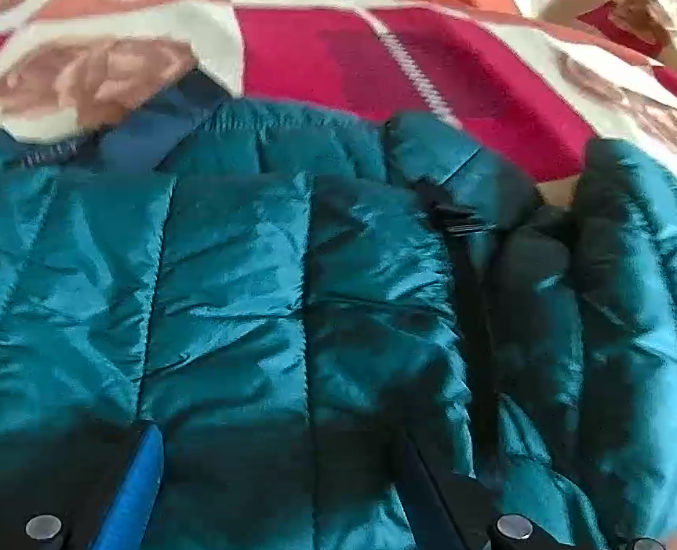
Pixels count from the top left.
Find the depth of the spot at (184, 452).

roughly 0.110 m

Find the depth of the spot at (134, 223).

roughly 0.144 m

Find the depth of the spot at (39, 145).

roughly 0.202 m

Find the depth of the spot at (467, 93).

roughly 0.314 m

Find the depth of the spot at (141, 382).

roughly 0.117 m

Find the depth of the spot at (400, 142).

roughly 0.198 m

